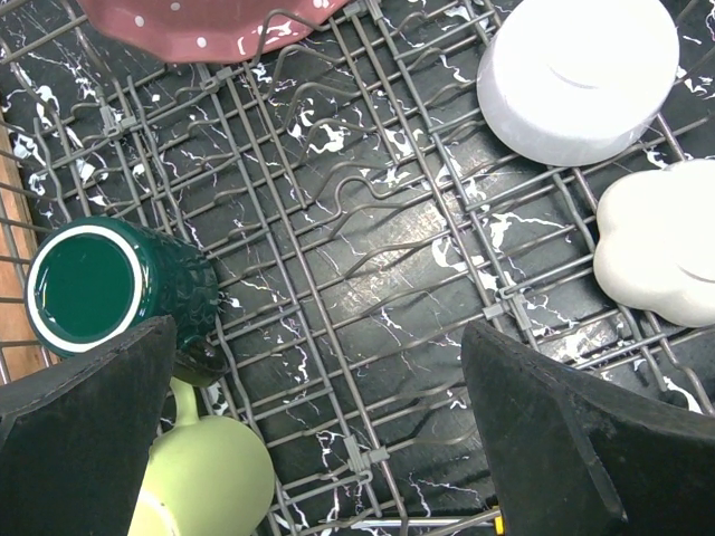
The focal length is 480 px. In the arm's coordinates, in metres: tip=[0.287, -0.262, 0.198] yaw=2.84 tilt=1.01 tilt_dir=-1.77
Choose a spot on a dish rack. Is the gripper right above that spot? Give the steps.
Dish rack: at (311, 156)
Where the gripper would land: (365, 332)
Gap right in the picture ≈ -0.036 m
Gap up in the picture ≈ 0.124 m
Picture right, in the arm's axes = (cos(yaw), sin(yaw)) = (cos(2.84), sin(2.84)) = (-0.955, 0.297)
Picture up, in the arm's axes = (-sin(yaw), cos(yaw)) = (-0.297, -0.955)
Move = gap right * picture right + gap up * picture up = -0.036 * (-0.955, 0.297) + 0.124 * (-0.297, -0.955) = (-0.002, -0.129) m
Goal = tip + move = (0.287, -0.262) + (-0.002, -0.129) = (0.285, -0.391) m
Distance to move = sqrt((-0.002)^2 + (-0.129)^2) = 0.129 m
Lined up (within 0.02 m)? 0.129 >= 0.02, so no
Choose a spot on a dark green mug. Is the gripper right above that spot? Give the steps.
Dark green mug: at (117, 274)
Where the gripper would land: (365, 332)
Gap right in the picture ≈ -0.124 m
Gap up in the picture ≈ 0.031 m
Picture right, in the arm's axes = (cos(yaw), sin(yaw)) = (cos(2.84), sin(2.84)) = (-0.955, 0.297)
Picture up, in the arm's axes = (-sin(yaw), cos(yaw)) = (-0.297, -0.955)
Move = gap right * picture right + gap up * picture up = -0.124 * (-0.955, 0.297) + 0.031 * (-0.297, -0.955) = (0.109, -0.066) m
Goal = tip + move = (0.287, -0.262) + (0.109, -0.066) = (0.396, -0.328) m
Distance to move = sqrt(0.109^2 + (-0.066)^2) = 0.127 m
Lined up (within 0.02 m)? 0.127 >= 0.02, so no
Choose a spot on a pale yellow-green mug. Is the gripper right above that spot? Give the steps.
Pale yellow-green mug: at (206, 491)
Where the gripper would land: (365, 332)
Gap right in the picture ≈ -0.076 m
Gap up in the picture ≈ -0.082 m
Picture right, in the arm's axes = (cos(yaw), sin(yaw)) = (cos(2.84), sin(2.84)) = (-0.955, 0.297)
Picture up, in the arm's axes = (-sin(yaw), cos(yaw)) = (-0.297, -0.955)
Move = gap right * picture right + gap up * picture up = -0.076 * (-0.955, 0.297) + (-0.082) * (-0.297, -0.955) = (0.097, 0.056) m
Goal = tip + move = (0.287, -0.262) + (0.097, 0.056) = (0.384, -0.206) m
Distance to move = sqrt(0.097^2 + 0.056^2) = 0.112 m
Lined up (within 0.02 m)? 0.112 >= 0.02, so no
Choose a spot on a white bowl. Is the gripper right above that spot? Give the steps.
White bowl: at (578, 67)
Where the gripper would land: (365, 332)
Gap right in the picture ≈ 0.122 m
Gap up in the picture ≈ 0.140 m
Picture right, in the arm's axes = (cos(yaw), sin(yaw)) = (cos(2.84), sin(2.84)) = (-0.955, 0.297)
Picture up, in the arm's axes = (-sin(yaw), cos(yaw)) = (-0.297, -0.955)
Move = gap right * picture right + gap up * picture up = 0.122 * (-0.955, 0.297) + 0.140 * (-0.297, -0.955) = (-0.158, -0.097) m
Goal = tip + move = (0.287, -0.262) + (-0.158, -0.097) = (0.129, -0.359) m
Distance to move = sqrt((-0.158)^2 + (-0.097)^2) = 0.185 m
Lined up (within 0.02 m)? 0.185 >= 0.02, so no
